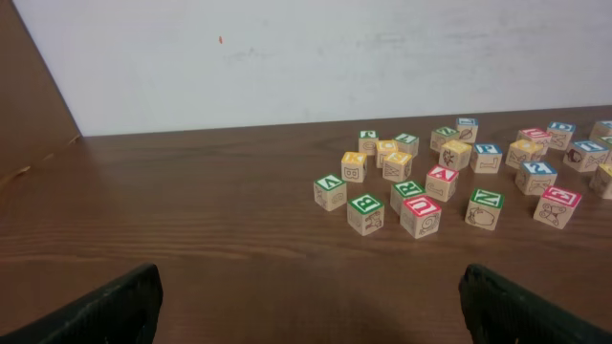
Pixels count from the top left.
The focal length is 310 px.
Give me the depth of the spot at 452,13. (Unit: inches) roughly 20.1 in
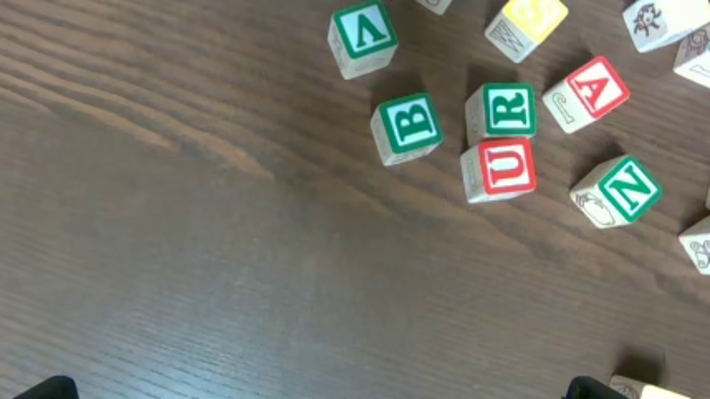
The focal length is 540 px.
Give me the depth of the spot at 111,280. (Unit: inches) roughly 11.6 in
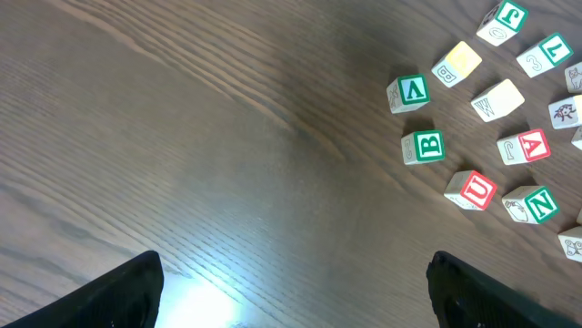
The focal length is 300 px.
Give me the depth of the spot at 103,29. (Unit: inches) roughly 12.6 in
